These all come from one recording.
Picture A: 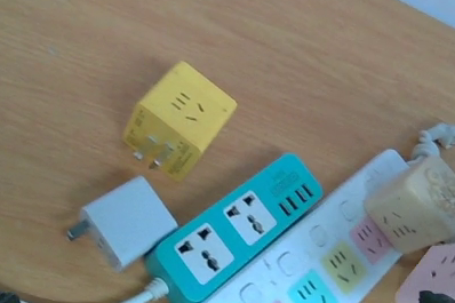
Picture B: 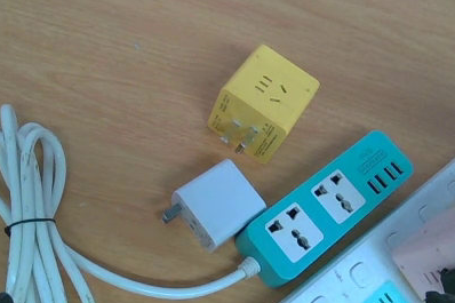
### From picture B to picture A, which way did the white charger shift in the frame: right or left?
Left

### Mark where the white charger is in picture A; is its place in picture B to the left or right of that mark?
Right

